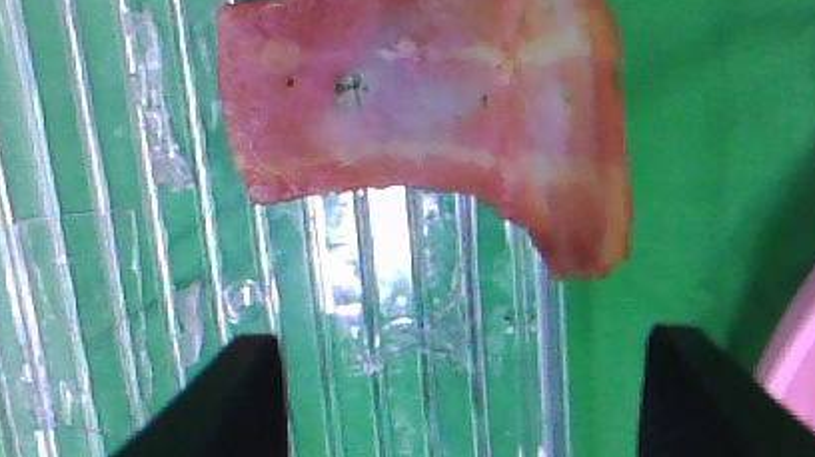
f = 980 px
Prompt: What 3D move, in the hand's own frame, puts the fingertips on the bacon strip? Use a full sentence.
Response: The TCP reaches the bacon strip after a tool-frame translation of 0.1 in right, 0.7 in up and 3.1 in forward.

